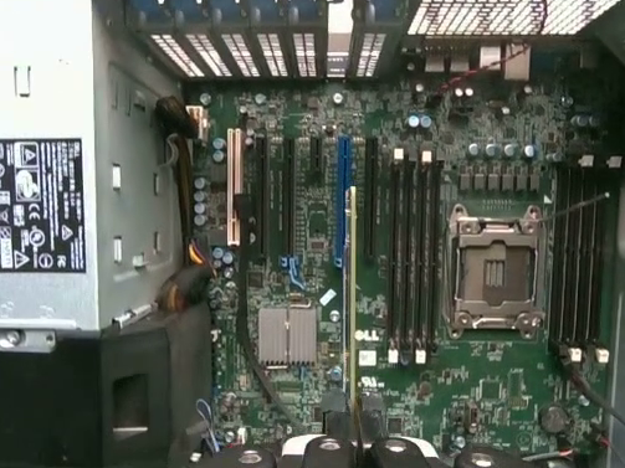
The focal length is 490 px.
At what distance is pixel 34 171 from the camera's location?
0.765 ft

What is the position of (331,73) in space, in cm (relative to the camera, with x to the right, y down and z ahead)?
(1.3, -11.5, 35.7)

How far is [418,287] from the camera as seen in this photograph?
0.372 m

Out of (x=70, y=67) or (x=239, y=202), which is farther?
(x=239, y=202)

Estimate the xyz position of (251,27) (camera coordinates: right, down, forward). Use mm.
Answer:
(-33, -112, 269)

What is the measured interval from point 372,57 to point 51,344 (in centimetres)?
25.0

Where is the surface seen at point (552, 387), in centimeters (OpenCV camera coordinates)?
(18.8, 12.1, 37.6)

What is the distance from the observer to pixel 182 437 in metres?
0.285

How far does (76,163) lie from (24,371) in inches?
4.15

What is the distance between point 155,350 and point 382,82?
250mm

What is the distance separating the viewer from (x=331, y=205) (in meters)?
0.376

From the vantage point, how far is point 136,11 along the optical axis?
261mm

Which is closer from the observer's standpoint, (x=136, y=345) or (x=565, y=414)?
(x=136, y=345)

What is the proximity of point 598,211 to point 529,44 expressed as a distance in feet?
0.441

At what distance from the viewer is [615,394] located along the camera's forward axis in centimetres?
36.6

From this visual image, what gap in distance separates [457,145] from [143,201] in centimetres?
22.9

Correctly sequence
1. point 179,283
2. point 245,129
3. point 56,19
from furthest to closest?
1. point 245,129
2. point 179,283
3. point 56,19

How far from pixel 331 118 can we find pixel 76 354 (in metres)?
0.240

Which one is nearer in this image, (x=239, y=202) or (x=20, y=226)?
(x=20, y=226)

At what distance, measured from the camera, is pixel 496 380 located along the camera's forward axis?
377mm

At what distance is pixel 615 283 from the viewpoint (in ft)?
1.210

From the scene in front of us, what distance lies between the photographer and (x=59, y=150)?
0.233m

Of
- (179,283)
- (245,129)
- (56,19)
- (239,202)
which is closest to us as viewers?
(56,19)
